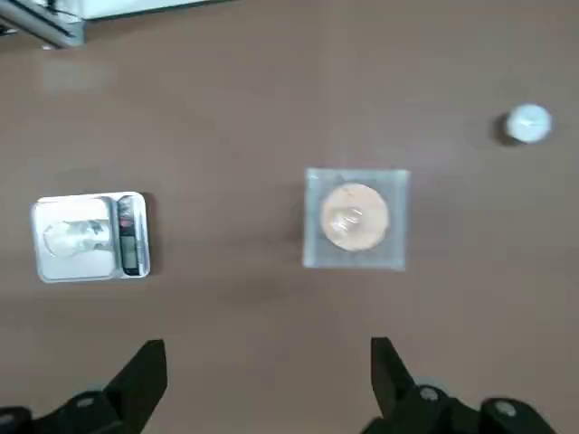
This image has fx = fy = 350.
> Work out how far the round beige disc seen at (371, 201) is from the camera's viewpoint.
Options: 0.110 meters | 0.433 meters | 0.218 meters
0.433 meters
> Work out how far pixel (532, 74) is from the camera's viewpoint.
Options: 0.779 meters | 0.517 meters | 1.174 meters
0.517 meters
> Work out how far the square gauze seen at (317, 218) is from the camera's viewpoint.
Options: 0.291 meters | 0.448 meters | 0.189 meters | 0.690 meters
0.448 meters
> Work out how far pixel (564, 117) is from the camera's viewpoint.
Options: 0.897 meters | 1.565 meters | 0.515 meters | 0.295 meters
0.515 meters
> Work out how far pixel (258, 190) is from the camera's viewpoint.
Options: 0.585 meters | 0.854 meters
0.585 meters
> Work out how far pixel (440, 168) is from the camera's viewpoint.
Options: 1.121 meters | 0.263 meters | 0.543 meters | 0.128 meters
0.543 meters
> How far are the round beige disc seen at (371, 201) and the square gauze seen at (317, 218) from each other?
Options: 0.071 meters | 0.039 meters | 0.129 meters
0.071 meters
